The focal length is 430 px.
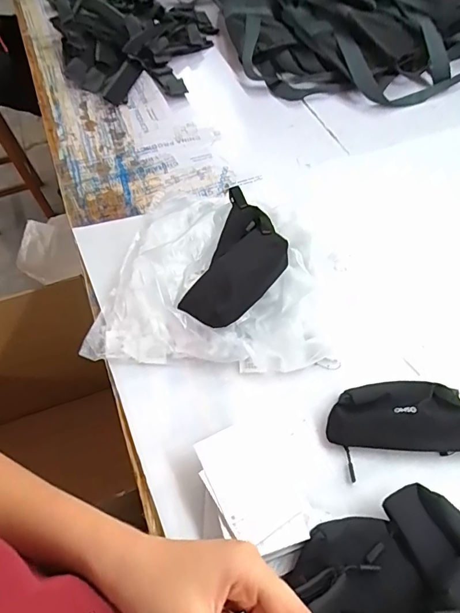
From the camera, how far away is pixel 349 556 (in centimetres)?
45.8

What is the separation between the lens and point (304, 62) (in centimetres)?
117.6

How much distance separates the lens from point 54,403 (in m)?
1.324

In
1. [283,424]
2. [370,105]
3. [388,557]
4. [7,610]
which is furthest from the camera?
[370,105]

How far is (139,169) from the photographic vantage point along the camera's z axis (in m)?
0.933

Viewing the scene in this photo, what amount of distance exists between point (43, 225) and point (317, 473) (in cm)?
98.9

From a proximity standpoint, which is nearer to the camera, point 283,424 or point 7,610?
point 7,610

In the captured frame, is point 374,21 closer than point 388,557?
No

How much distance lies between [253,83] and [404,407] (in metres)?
0.961

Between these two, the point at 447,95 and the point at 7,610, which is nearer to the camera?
the point at 7,610

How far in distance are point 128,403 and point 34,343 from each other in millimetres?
546

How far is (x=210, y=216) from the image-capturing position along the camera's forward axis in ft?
2.357

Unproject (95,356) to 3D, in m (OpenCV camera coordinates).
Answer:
(-0.202, 0.076, 0.641)

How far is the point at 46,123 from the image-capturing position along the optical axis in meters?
1.024

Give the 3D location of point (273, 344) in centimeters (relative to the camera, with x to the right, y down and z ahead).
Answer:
(6.4, 5.6, 62.9)

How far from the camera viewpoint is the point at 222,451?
0.524 metres

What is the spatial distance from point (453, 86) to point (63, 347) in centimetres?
122.1

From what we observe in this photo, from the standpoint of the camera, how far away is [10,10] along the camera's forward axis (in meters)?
1.701

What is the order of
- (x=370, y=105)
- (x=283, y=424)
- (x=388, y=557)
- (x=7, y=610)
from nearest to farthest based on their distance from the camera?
(x=7, y=610), (x=388, y=557), (x=283, y=424), (x=370, y=105)

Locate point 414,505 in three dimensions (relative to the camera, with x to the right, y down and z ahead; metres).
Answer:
(0.210, 0.226, 0.484)

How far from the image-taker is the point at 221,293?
2.053 ft

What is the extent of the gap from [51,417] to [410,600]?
1.167 metres

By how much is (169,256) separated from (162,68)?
0.819m
